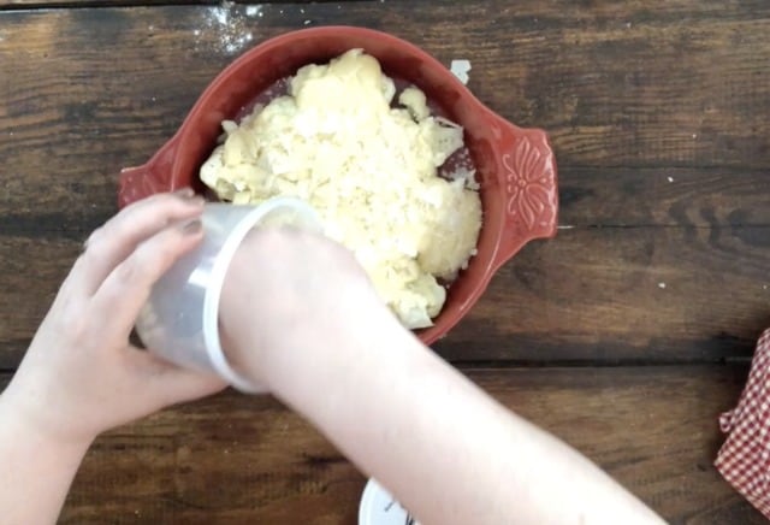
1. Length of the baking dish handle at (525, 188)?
about 0.082 meters
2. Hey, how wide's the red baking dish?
about 0.265 meters
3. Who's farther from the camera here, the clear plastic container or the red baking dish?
the red baking dish
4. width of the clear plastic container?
about 0.118 meters
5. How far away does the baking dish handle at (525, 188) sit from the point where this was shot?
about 1.027 meters
